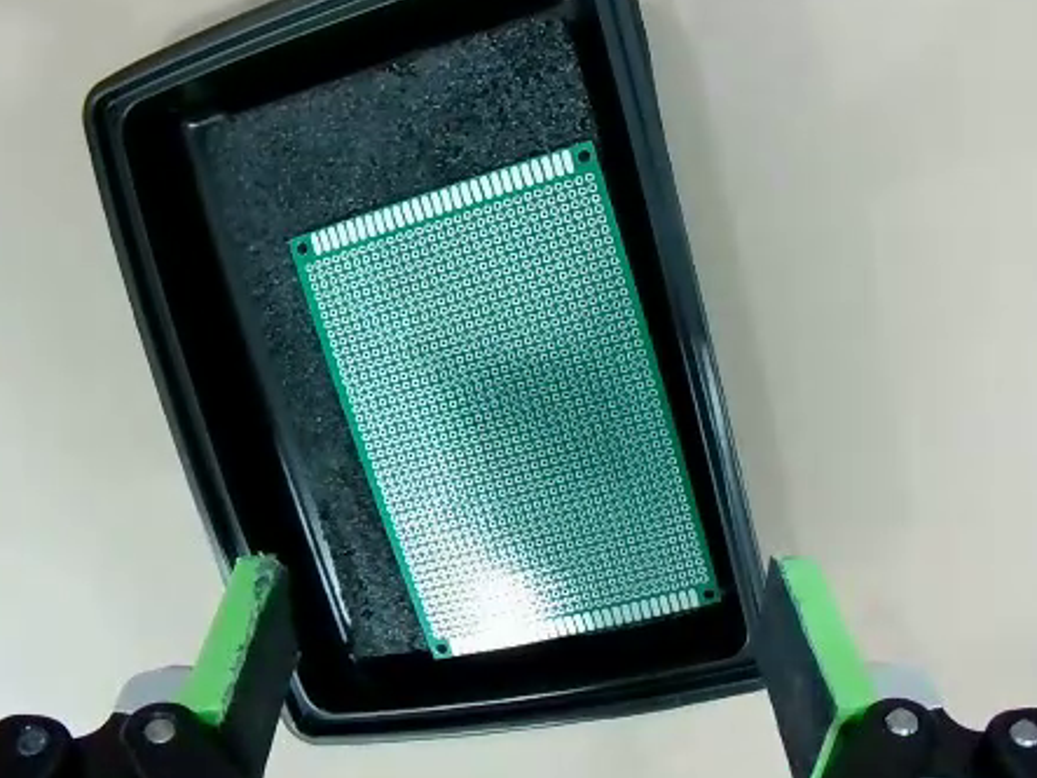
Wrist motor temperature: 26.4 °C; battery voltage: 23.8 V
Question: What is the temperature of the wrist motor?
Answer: The wrist motor is at 26.4 °C.

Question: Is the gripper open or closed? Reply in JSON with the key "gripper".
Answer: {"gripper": "open"}

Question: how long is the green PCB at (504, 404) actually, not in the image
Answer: 122 millimeters.

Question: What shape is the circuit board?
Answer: The circuit board is rectangular.

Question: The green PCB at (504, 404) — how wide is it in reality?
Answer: 80 millimeters.

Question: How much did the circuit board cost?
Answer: Can't tell from the photo.

